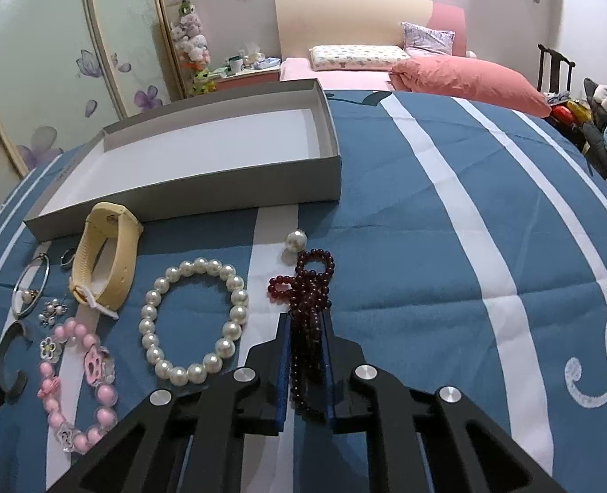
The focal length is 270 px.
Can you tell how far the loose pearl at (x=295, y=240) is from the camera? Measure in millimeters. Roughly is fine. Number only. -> 157
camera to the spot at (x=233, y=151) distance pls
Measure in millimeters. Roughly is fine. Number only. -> 248
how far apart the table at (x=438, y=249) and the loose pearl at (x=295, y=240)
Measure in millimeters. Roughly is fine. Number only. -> 87
